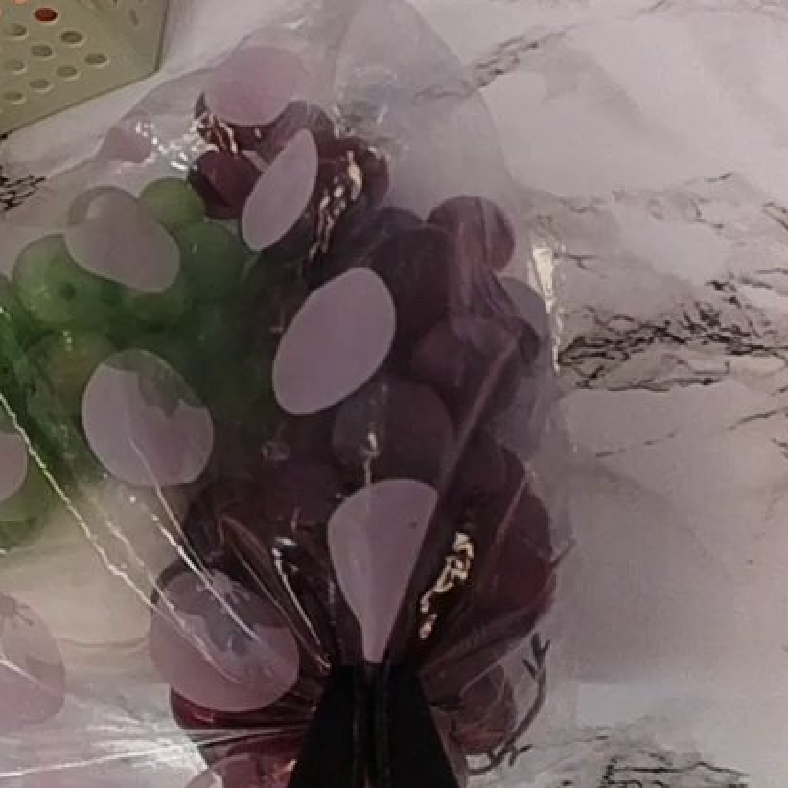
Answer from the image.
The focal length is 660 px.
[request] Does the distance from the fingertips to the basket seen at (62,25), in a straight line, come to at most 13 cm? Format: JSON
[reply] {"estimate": false}
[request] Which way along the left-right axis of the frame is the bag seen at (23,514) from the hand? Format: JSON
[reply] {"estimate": "left"}
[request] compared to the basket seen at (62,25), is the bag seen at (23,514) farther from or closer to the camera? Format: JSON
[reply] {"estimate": "closer"}
